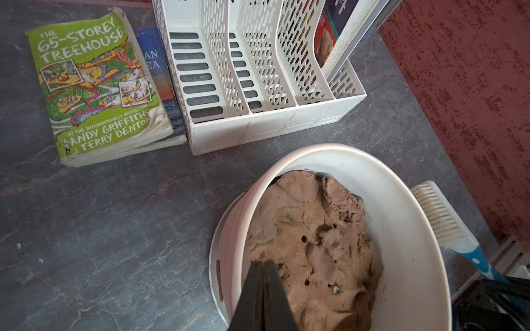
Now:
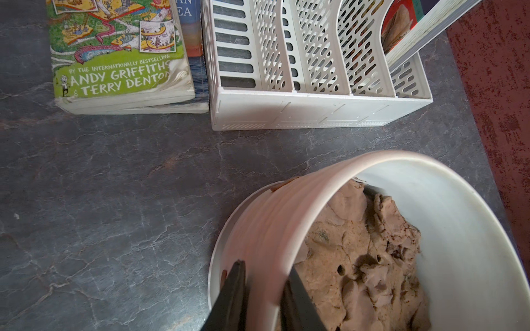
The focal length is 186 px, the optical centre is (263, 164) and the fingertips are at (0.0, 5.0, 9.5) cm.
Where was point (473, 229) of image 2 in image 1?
[388, 187]
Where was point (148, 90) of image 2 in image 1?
[134, 135]
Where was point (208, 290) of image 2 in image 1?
[211, 288]
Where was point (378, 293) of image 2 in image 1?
[333, 249]
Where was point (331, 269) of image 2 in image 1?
[296, 239]
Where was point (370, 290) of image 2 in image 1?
[327, 248]
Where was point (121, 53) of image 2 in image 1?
[108, 111]
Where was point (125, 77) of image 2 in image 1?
[114, 129]
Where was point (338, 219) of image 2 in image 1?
[297, 202]
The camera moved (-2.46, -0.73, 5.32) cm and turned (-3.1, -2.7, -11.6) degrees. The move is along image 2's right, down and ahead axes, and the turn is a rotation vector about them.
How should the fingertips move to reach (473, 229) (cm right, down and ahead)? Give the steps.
Match in image 1: (388, 187)
Lens distortion: small
Corrected for the turn = (388, 187) rotated by (3.1, 2.7, 11.6) degrees = (393, 204)
Parallax in x = 393 − 473 = -80 px
Pixels from centre = 393 − 263 = 130 px
Depth = (focal length × move right − pixels from centre × move ahead) ÷ parallax = (186 × (-2.46) − 130 × 5.32) ÷ (-80) = (-457.56 − 691.6) ÷ (-80) = -1149.16 ÷ (-80) = 14.4 cm
Right of the camera ≈ 16.4 cm
Down from the camera ≈ 4.7 cm
Offset = (right, down, depth) − fingertips = (16.4, 4.7, 14.4) − (0.0, 5.0, 9.5) = (16.4, -0.3, 4.9) cm
If I closed now, would that point be between the fingertips? no
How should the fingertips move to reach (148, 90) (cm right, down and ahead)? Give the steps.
Match in image 1: (134, 135)
Lens distortion: small, but non-square pixels can throw off triangulation
Estimated depth ≈ 19.8 cm
Right of the camera ≈ -12.2 cm
Down from the camera ≈ -7.4 cm
Offset = (right, down, depth) − fingertips = (-12.2, -7.4, 19.8) − (0.0, 5.0, 9.5) = (-12.2, -12.4, 10.3) cm
If I closed now, would that point be between the fingertips? no
